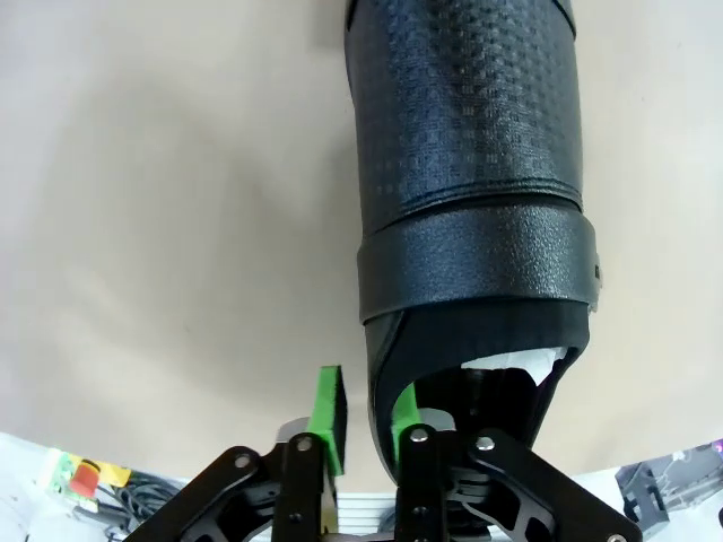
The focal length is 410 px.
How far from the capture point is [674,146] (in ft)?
0.54

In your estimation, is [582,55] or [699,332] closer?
[582,55]

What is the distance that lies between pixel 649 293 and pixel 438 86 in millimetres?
198

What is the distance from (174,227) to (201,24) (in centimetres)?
9.3

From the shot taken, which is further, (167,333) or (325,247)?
(167,333)

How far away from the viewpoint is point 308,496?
0.271ft

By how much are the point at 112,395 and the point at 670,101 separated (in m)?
0.38

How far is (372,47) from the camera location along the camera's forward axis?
111 mm

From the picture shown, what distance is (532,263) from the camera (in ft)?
0.31

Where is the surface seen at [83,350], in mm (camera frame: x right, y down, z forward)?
(-177, 45, 213)

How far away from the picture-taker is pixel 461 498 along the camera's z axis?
0.10 m

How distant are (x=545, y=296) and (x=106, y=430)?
0.31 m

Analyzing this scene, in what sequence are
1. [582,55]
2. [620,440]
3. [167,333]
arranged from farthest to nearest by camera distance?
1. [620,440]
2. [167,333]
3. [582,55]

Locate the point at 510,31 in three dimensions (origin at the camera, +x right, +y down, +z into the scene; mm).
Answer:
(41, -70, 96)

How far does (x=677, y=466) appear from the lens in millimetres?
1921

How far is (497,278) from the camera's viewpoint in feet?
0.31

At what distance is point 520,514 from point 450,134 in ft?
0.32

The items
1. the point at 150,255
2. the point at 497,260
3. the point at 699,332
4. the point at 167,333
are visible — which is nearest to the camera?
the point at 497,260

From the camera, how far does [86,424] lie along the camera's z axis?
0.25m

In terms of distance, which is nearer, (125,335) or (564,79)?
(564,79)

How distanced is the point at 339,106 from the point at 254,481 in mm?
137

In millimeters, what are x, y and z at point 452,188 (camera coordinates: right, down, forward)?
(22, -23, 100)

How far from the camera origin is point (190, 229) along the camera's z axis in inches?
7.04
